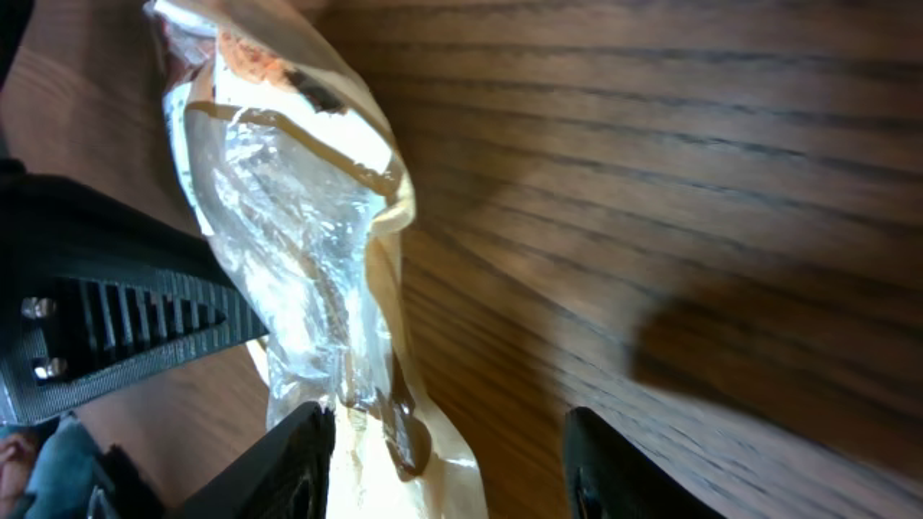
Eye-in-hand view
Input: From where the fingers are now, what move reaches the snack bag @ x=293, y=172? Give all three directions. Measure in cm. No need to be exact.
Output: 4 cm to the left, 4 cm up and 4 cm forward.
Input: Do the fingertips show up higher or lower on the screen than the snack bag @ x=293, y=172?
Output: Lower.
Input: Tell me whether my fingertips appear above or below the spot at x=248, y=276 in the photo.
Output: Below.
